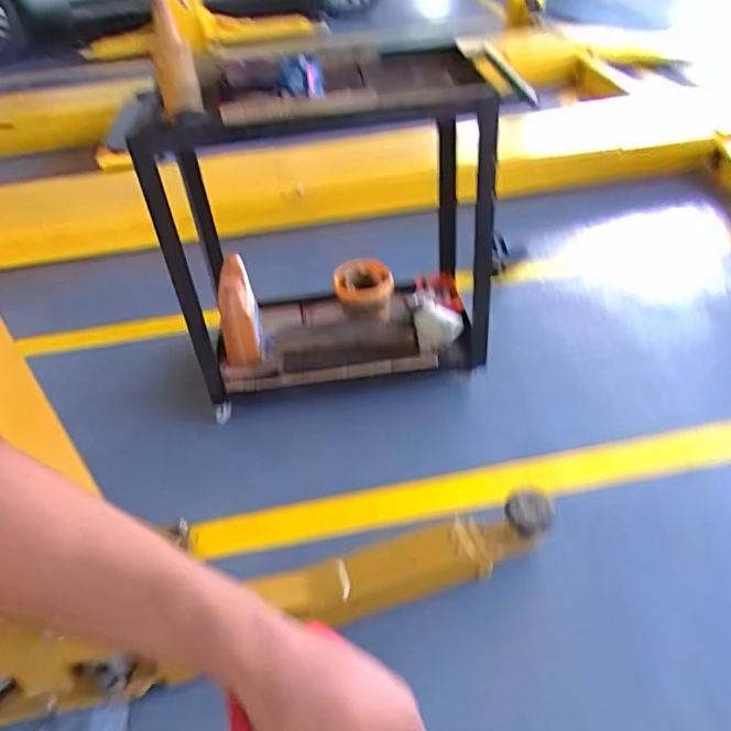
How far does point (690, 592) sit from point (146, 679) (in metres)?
1.133

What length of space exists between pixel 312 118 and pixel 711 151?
1720mm

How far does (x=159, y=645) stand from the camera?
334 millimetres

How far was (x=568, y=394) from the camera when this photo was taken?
1633 mm

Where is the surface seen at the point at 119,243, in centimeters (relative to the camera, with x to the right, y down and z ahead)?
(-96.3, -47.6, 246.0)

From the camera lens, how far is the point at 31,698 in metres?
1.188

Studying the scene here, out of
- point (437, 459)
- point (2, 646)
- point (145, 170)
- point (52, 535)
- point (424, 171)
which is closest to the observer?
point (52, 535)

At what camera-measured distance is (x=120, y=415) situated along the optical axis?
1.838 metres

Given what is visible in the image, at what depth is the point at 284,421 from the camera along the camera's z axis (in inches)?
66.70

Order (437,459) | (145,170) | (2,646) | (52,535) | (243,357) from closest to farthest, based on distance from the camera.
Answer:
1. (52,535)
2. (2,646)
3. (145,170)
4. (437,459)
5. (243,357)

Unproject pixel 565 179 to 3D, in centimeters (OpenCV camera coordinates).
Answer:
(71.3, -66.2, 224.3)

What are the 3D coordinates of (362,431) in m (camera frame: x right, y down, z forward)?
(-0.007, 0.172, 1.654)

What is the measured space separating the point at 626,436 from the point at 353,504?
701mm

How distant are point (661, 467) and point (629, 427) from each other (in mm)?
122

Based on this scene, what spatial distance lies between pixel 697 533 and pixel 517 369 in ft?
1.839

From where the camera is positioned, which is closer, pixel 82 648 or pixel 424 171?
pixel 82 648

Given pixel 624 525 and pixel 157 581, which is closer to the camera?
pixel 157 581

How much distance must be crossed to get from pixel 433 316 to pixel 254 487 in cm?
67.2

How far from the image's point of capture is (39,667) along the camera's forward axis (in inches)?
45.18

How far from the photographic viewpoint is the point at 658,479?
148.8 centimetres

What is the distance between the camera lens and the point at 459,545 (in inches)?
51.99

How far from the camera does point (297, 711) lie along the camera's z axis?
320 mm

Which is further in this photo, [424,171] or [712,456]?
[424,171]
